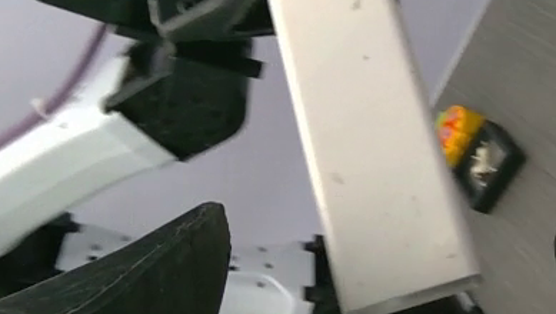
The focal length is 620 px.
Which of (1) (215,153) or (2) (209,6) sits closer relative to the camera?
(2) (209,6)

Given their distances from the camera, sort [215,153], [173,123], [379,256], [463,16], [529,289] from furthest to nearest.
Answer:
[215,153], [463,16], [529,289], [173,123], [379,256]

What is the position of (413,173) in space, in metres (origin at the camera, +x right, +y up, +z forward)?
(0.028, -0.003, 0.126)

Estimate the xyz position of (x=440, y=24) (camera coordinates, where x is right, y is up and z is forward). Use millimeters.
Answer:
(211, 172, 778)

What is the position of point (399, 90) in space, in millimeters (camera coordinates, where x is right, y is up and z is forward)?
(26, 14, 131)

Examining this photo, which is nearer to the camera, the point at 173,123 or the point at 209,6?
the point at 209,6

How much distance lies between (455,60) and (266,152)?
279 mm

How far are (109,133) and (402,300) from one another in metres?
0.281

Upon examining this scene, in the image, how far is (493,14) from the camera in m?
0.675

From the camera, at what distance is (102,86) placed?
1.261 ft

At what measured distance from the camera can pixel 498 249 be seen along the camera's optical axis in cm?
54.1

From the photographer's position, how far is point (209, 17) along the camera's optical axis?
190 millimetres

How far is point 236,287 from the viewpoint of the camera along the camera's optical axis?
511mm

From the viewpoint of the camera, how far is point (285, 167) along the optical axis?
2.817 feet

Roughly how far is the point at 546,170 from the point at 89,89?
365mm

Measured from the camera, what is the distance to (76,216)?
0.842 metres

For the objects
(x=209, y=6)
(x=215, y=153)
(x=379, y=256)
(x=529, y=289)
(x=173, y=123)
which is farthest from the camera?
(x=215, y=153)

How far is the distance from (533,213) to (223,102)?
1.007 ft

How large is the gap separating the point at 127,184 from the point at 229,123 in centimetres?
50.6

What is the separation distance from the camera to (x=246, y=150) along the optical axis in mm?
839

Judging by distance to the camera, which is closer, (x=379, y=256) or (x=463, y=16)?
(x=379, y=256)

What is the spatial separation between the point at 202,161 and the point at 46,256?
351 millimetres

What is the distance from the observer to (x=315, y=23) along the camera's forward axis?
0.458 feet
